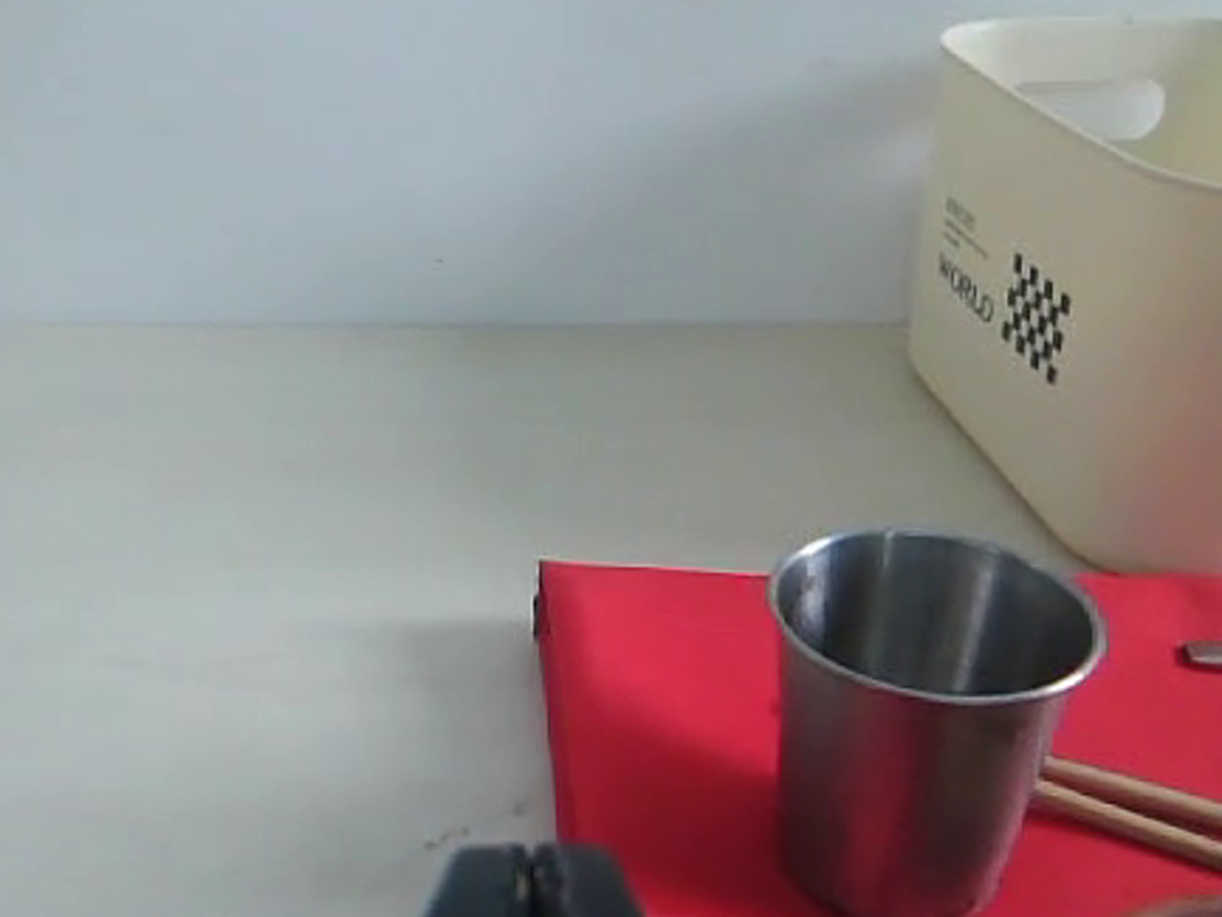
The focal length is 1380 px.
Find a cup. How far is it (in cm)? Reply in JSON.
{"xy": [938, 653], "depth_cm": 35.7}
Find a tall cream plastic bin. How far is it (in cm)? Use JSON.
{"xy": [1175, 317], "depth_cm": 43.2}
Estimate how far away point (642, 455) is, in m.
0.558
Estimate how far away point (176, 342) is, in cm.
64.9
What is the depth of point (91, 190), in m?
0.625
